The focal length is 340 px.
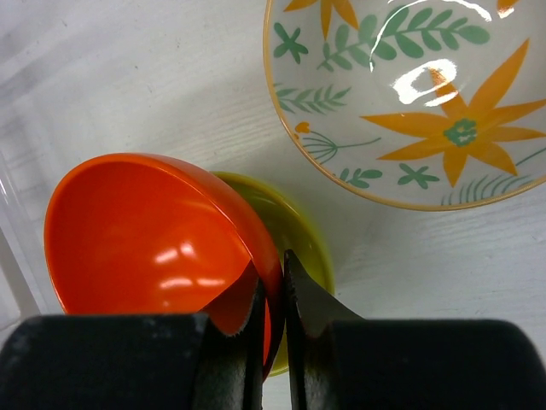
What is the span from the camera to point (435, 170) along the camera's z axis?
13.3cm

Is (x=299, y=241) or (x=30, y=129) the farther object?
(x=30, y=129)

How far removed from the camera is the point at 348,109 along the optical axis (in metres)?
0.155

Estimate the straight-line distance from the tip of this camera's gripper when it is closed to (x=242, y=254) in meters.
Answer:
0.023

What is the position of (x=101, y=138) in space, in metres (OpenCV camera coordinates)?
(-0.130, -0.052, 0.244)

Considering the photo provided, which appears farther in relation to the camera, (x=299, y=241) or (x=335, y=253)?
(x=335, y=253)

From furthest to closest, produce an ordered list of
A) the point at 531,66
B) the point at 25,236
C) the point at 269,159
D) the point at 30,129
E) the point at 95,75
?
the point at 25,236
the point at 30,129
the point at 95,75
the point at 269,159
the point at 531,66

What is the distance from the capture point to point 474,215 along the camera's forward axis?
6.95 inches

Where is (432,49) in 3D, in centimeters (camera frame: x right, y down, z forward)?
(6.7, -7.1, 14.7)

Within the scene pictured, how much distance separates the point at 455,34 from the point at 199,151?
155mm

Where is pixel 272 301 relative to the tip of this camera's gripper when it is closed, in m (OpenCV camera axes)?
(-0.001, 0.013, -0.033)

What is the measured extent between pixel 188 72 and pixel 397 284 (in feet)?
0.598

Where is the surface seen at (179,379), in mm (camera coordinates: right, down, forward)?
(-11, 18, 36)

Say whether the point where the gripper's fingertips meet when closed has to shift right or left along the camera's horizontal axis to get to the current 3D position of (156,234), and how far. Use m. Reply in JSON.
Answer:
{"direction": "left", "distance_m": 0.062}

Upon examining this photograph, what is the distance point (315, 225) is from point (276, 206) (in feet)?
0.152

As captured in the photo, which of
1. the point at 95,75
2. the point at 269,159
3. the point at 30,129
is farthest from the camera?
the point at 30,129

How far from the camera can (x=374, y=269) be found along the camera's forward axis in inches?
7.91

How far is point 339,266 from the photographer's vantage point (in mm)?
208

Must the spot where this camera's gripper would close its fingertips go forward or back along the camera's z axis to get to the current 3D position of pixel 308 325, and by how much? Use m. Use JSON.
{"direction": "back", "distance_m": 0.080}

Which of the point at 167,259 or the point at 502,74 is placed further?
the point at 167,259

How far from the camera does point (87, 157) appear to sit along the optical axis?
253 mm

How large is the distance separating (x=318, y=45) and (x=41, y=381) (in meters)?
0.147

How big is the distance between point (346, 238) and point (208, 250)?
8.2cm

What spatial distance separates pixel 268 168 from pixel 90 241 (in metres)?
0.104

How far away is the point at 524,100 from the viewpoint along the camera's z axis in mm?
130

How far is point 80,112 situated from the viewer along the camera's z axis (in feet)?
0.803

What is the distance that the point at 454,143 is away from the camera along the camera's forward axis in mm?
143
